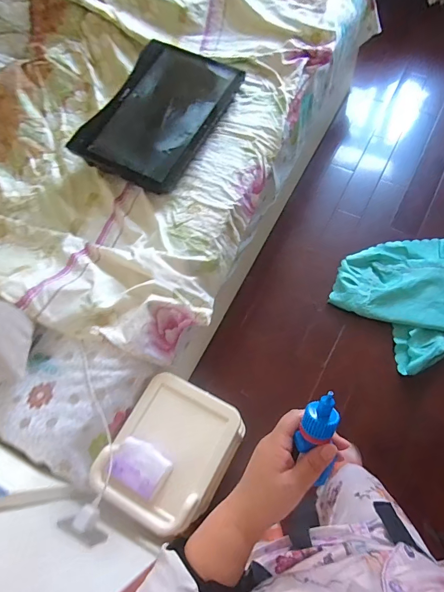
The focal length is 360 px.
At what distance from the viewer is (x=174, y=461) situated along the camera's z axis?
895 millimetres

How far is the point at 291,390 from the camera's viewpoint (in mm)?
1313

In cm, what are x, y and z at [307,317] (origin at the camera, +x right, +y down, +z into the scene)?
(34.0, 8.7, 142.1)

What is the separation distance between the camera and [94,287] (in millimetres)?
996

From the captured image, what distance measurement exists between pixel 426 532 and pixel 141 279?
1171 mm

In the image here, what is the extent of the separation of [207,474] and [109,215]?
0.811 metres

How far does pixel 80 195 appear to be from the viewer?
1217mm

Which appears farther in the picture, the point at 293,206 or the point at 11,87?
the point at 293,206

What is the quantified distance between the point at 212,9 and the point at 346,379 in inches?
58.72

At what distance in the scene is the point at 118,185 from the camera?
1196 mm

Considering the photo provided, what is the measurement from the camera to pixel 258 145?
3.939 ft

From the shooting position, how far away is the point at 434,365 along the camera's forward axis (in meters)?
1.247

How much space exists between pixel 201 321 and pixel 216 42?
111.1 centimetres

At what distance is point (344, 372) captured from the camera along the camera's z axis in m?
1.302

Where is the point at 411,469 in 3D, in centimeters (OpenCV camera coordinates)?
(63.5, 57.9, 114.2)

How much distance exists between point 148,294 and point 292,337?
0.654 metres

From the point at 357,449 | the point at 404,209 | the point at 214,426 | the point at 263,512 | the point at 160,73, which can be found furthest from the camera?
the point at 404,209

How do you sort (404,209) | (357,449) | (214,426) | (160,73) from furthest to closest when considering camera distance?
(404,209), (160,73), (357,449), (214,426)

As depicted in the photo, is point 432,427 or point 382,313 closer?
point 432,427

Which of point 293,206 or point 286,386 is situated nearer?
point 286,386

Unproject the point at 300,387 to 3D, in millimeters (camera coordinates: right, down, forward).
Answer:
(295, 342, 1316)

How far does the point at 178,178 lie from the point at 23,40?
91.6cm

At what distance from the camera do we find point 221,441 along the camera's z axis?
2.972ft
